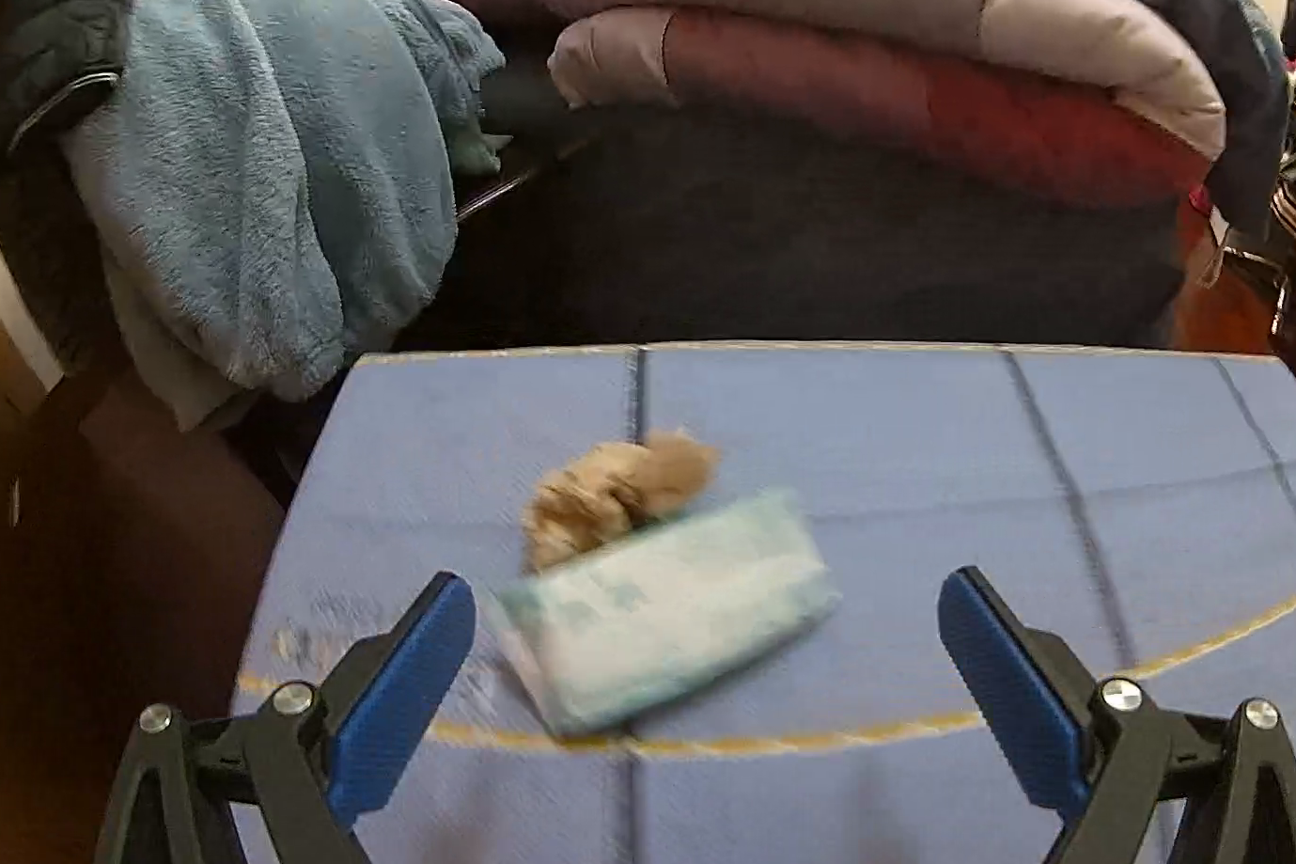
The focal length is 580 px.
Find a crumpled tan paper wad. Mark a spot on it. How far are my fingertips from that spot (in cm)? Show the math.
Where the fingertips would meet: pixel (709, 560), depth ≈ 13.1 cm
Crumpled tan paper wad: pixel (613, 492), depth ≈ 16.2 cm
Forward = object depth - fingertip depth = 16.2 - 13.1 = 3.1 cm
Right of the fingertips ≈ -2.7 cm
Down from the fingertips ≈ -1.1 cm
Total distance = sqrt(forward^2 + right^2 + down^2) = sqrt(3.1^2 + (-2.7)^2 + (-1.1)^2) = 4.3 cm
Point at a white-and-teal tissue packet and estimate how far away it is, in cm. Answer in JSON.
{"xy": [669, 614], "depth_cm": 14.8}
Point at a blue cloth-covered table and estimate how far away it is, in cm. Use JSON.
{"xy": [990, 444], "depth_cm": 21.0}
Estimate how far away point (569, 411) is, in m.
0.22
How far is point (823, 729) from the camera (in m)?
0.14
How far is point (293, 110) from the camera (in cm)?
26.5
